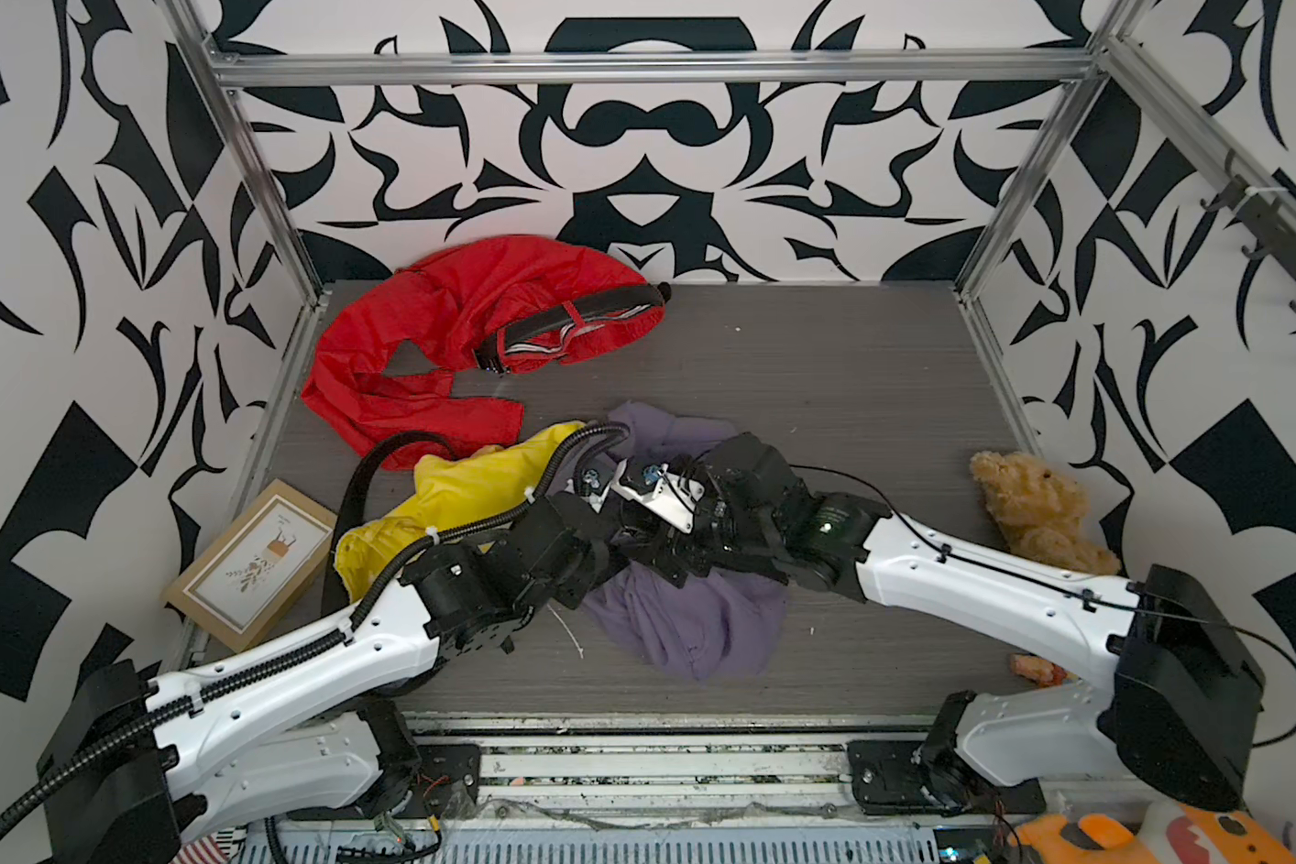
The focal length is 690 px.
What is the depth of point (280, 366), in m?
1.186
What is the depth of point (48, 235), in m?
0.691
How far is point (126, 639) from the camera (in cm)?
81.1
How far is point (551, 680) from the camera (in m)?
0.828
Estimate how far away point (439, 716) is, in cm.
80.7
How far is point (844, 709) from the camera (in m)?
0.806
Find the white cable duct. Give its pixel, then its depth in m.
(565, 850), 0.717 m
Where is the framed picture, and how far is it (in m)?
(250, 570), 0.895 m
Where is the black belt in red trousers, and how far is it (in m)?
(490, 355), 1.037 m
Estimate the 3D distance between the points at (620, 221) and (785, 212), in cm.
27.6
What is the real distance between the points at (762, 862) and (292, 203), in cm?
110.8
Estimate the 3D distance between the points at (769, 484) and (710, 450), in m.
0.067
